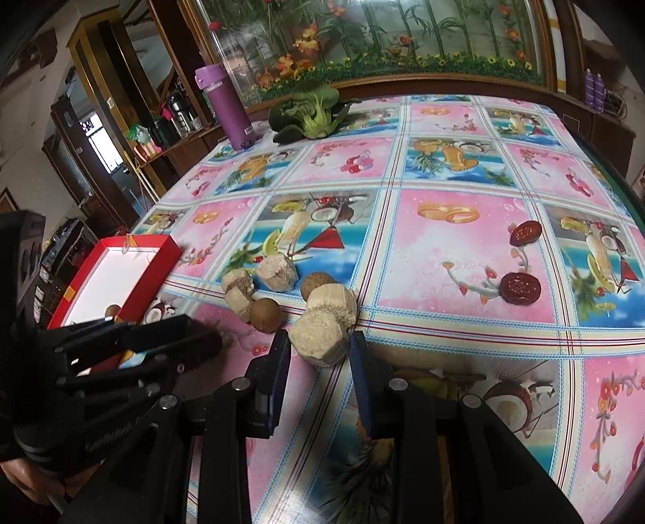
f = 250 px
Q1. If I'm looking through this camera, how far away is the surface at <348, 440>? Tell me briefly.
A1. 10 cm, roughly.

Q2. Which is the more distant of the surface at <467, 163> and the surface at <161, 110>? Tell me briefly.
A2. The surface at <161, 110> is further away.

Q3. The surface at <396, 223> — depth? Tell me briefly.
A3. Maybe 19 cm.

Q4. what depth is the surface at <161, 301> at
Tell me briefly.
A4. I'd say 22 cm.

Q5. Where along the depth axis is the surface at <141, 180>, counting from the camera? Tell me briefly.
A5. 161 cm, roughly.

